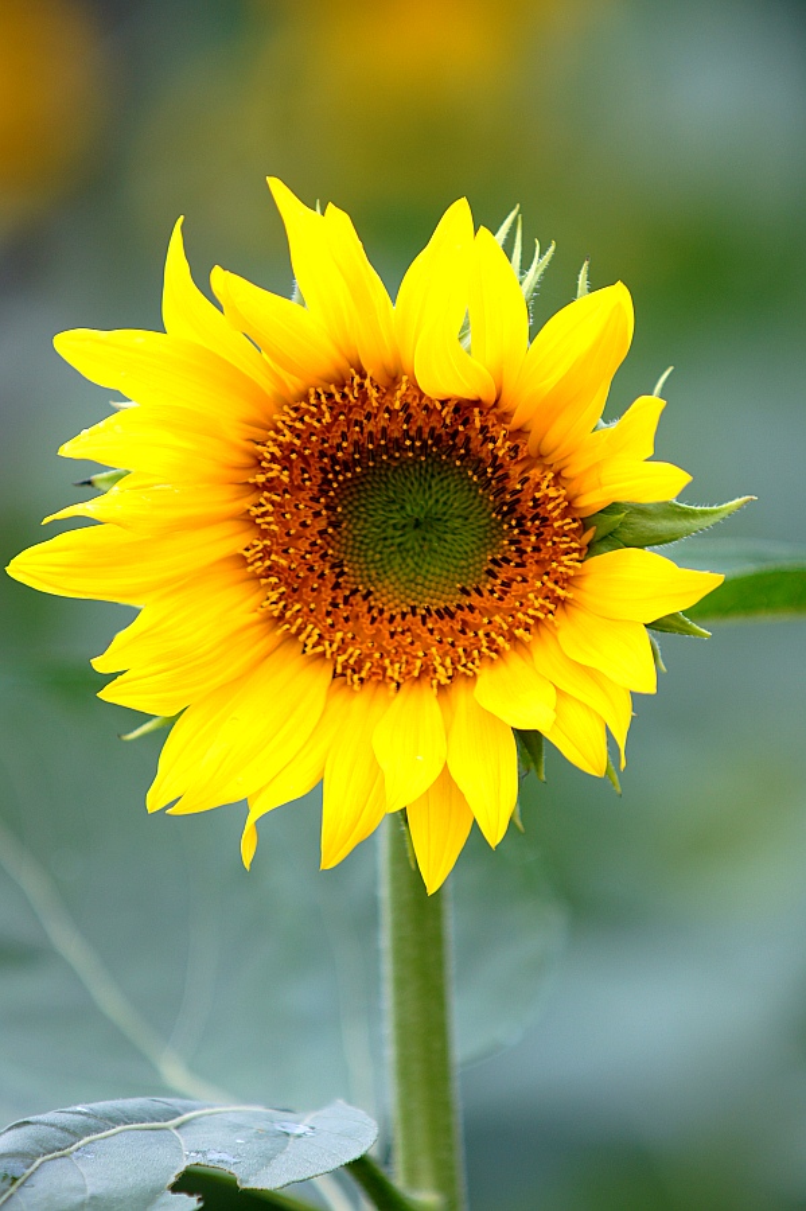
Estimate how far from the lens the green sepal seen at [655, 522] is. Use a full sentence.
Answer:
The estimated depth of the green sepal seen at [655, 522] from the camera is 45.8 centimetres.
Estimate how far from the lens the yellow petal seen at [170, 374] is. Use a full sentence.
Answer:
The estimated depth of the yellow petal seen at [170, 374] from the camera is 46.4 centimetres.
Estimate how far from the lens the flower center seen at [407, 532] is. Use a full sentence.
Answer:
The estimated depth of the flower center seen at [407, 532] from the camera is 51.0 centimetres.
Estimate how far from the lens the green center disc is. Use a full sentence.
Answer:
The estimated depth of the green center disc from the camera is 51.1 centimetres.
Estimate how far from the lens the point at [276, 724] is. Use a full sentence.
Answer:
The estimated depth of the point at [276, 724] from the camera is 48.4 centimetres.
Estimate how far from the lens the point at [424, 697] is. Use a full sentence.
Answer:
The estimated depth of the point at [424, 697] from the camera is 48.4 centimetres.
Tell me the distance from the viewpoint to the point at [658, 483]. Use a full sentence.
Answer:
The point at [658, 483] appears at a camera distance of 44.6 centimetres.
